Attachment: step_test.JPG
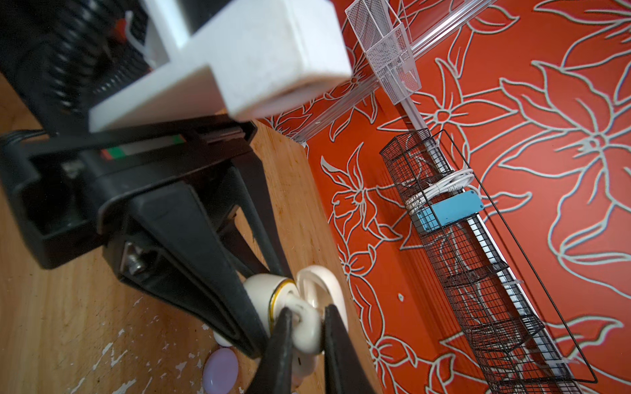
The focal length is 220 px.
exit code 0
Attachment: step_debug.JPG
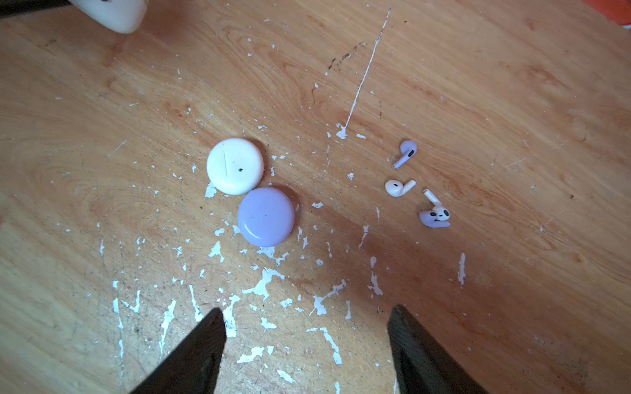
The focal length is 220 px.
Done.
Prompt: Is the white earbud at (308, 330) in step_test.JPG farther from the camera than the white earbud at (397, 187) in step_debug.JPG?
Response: No

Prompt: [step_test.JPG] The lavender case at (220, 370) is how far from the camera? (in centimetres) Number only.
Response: 30.1

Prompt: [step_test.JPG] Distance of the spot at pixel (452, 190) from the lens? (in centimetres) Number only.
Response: 55.4

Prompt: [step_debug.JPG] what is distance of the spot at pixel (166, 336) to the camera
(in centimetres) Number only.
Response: 18.2

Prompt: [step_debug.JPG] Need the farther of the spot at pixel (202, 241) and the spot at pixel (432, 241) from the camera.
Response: spot at pixel (432, 241)

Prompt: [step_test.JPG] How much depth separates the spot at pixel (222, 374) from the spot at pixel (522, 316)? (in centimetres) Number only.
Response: 20.1

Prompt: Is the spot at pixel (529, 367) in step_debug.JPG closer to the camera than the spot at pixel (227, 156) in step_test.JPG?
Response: No

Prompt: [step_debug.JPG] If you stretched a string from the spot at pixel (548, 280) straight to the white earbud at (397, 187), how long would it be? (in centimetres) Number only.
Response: 18.3

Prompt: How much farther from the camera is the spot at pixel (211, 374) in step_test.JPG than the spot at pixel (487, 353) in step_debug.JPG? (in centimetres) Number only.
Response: 7.4

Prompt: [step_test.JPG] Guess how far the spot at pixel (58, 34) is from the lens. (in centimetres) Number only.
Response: 6.1

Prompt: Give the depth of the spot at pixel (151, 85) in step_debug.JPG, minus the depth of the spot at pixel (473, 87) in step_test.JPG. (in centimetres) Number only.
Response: -41.5

